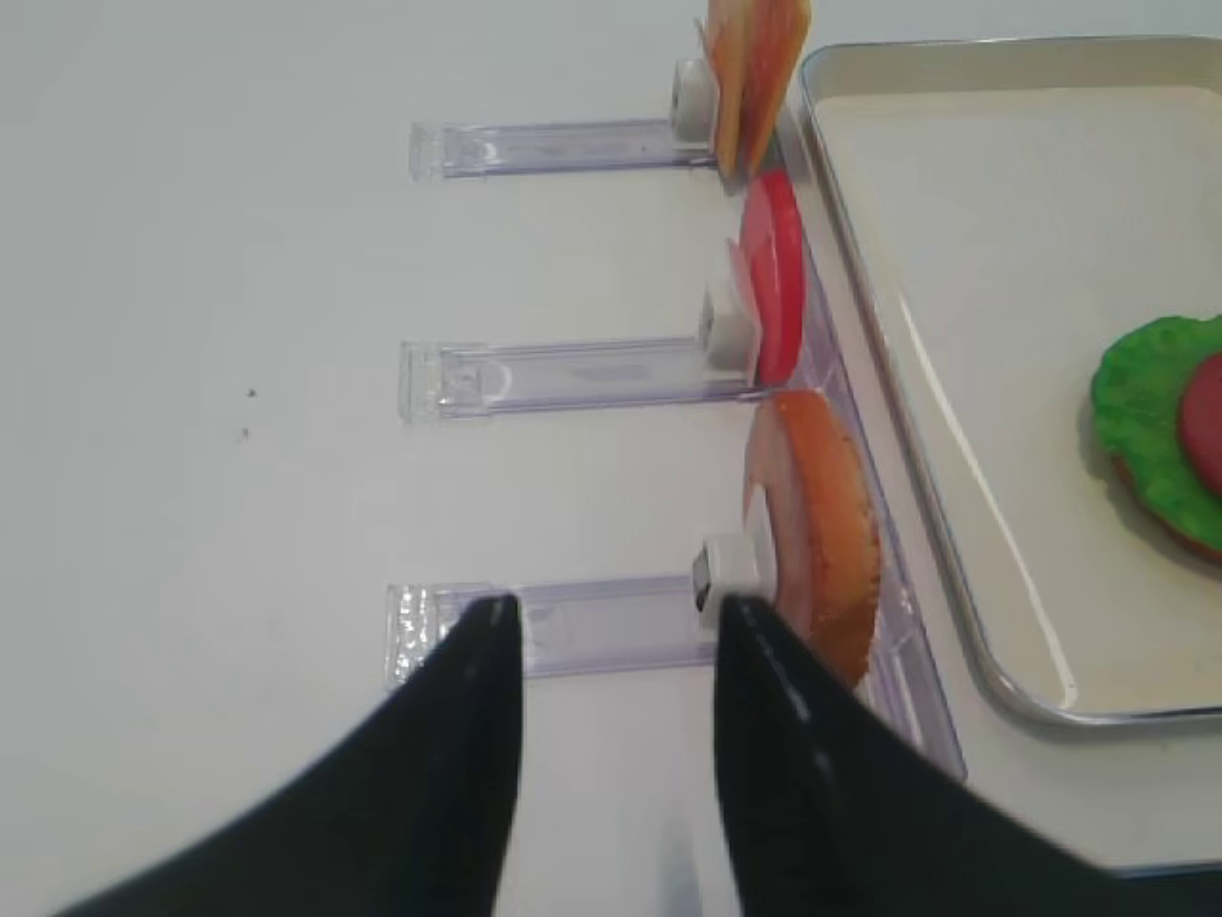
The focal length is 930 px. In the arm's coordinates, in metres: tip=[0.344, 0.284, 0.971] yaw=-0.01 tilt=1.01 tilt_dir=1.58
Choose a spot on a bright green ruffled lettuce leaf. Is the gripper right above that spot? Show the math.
Bright green ruffled lettuce leaf: pixel (1142, 377)
Where the gripper would land: (630, 908)
Offset right in the picture ≈ 0.201 m
Offset up in the picture ≈ 0.177 m
Picture right, in the arm's axes = (cos(yaw), sin(yaw)) = (cos(-0.01), sin(-0.01)) = (1.000, -0.010)
Picture up, in the arm's axes = (-sin(yaw), cos(yaw)) = (0.010, 1.000)
Move = offset right × picture right + offset up × picture up = 0.201 × (1.000, -0.010) + 0.177 × (0.010, 1.000) = (0.203, 0.175) m
Goal = tip + move = (0.344, 0.284) + (0.203, 0.175) = (0.547, 0.459) m
Distance to move = √(0.203² + 0.175²) = 0.268 m
Lined up (within 0.02 m)? 0.268 ≥ 0.02, so no
